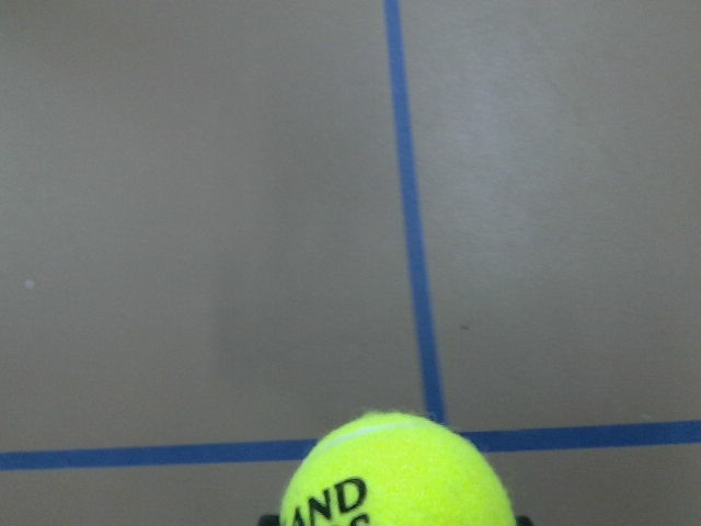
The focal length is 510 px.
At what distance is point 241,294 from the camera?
286 mm

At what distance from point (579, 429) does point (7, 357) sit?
0.317 m

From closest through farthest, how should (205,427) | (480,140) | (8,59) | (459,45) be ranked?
(205,427) < (480,140) < (459,45) < (8,59)

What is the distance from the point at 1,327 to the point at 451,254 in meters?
0.270

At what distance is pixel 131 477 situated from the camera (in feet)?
0.868

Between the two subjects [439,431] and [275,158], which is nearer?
[439,431]

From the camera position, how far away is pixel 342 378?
10.41 inches

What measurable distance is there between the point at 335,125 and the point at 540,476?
22.2 centimetres

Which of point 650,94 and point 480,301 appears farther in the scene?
point 650,94

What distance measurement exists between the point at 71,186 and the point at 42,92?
0.084 meters

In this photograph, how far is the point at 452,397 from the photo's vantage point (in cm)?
25.4

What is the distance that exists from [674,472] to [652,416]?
0.083 feet

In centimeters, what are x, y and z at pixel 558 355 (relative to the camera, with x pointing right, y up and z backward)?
(10.4, -4.7, -25.2)

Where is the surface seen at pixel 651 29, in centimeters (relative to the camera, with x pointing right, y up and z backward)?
(17.8, 13.8, -29.9)

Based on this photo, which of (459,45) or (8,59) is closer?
(459,45)

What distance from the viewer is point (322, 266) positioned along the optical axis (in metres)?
0.284

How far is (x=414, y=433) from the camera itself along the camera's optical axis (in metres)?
0.132

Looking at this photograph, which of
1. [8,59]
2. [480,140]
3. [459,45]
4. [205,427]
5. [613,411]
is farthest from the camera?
[8,59]

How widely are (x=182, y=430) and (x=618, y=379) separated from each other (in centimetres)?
22.3

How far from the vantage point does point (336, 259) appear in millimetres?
284

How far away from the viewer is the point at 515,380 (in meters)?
0.252

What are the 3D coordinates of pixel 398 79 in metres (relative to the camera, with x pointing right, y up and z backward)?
(0.029, 0.113, -0.314)

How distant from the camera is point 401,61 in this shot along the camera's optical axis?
1.042 ft
